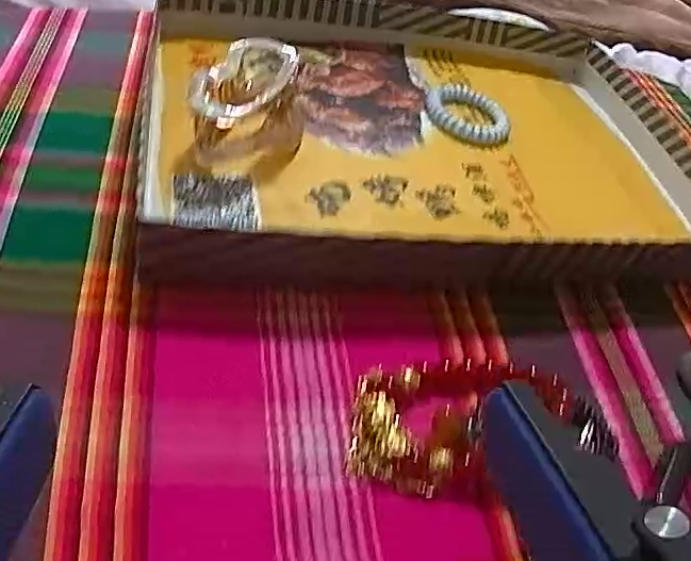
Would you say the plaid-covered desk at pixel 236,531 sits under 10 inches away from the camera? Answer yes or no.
Yes
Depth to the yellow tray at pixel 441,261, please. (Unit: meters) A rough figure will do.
Looks like 0.27 meters.
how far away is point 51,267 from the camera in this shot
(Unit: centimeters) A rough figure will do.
24 centimeters from the camera.
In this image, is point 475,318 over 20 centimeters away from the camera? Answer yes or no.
Yes
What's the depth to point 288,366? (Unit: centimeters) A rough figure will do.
24 centimeters, roughly.
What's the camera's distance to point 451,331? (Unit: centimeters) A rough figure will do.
The camera is 27 centimeters from point 451,331.
